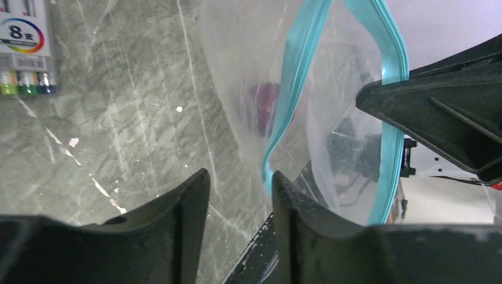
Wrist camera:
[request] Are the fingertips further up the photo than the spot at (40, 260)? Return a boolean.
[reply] True
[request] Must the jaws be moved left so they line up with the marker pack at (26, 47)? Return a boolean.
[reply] True
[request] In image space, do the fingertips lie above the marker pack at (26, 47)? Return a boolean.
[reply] False
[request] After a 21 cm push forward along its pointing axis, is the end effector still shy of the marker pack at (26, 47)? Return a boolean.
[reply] False
